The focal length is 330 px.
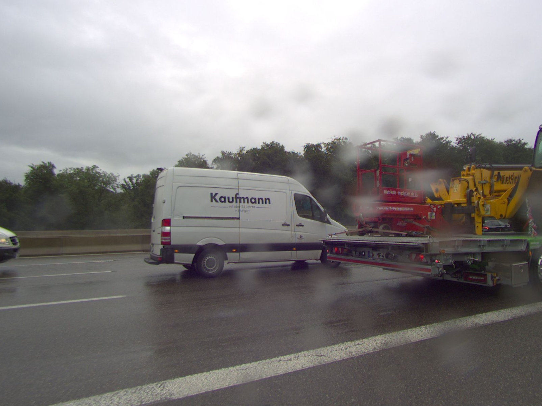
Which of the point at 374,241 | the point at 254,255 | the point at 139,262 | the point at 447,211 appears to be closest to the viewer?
the point at 374,241

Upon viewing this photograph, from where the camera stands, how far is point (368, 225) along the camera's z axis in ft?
21.3

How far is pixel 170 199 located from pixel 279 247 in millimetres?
3070

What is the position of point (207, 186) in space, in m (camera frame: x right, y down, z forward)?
(-1.58, -0.39, 8.18)

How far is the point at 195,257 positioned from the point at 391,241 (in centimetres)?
452

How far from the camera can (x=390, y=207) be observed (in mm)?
6311

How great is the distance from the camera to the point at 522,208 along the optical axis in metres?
6.85

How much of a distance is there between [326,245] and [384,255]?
1.57m

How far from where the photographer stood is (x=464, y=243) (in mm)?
5194

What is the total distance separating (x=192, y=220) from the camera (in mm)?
7857

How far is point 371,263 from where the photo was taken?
552 centimetres

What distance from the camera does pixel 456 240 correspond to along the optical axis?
17.4 ft

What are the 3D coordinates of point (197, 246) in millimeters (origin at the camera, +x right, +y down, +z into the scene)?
(-1716, 984, 7778)

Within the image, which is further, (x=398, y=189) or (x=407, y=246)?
(x=398, y=189)

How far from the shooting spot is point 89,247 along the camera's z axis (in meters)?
16.0

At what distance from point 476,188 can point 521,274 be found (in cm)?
203

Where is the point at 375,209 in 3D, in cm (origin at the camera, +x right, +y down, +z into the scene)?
(191, 11, 613)

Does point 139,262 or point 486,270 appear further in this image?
point 139,262

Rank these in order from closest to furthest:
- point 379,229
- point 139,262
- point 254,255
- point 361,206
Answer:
point 361,206 < point 379,229 < point 139,262 < point 254,255

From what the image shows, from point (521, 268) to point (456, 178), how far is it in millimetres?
2023

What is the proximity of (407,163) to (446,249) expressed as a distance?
2792 millimetres

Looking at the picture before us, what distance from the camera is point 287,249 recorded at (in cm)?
900
